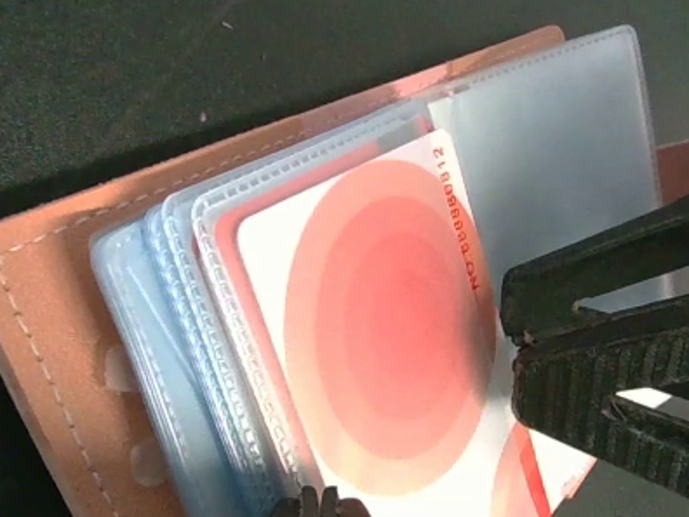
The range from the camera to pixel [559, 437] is 119mm.
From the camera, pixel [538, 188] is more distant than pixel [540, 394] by 27mm.
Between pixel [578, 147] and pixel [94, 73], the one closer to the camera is pixel [94, 73].
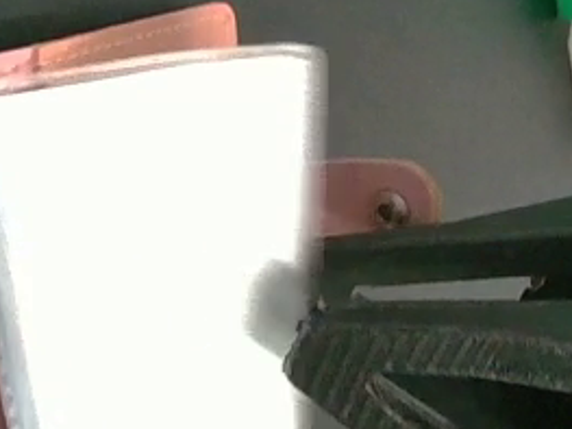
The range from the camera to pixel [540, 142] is 465mm.
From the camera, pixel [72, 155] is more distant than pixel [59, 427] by 31mm.
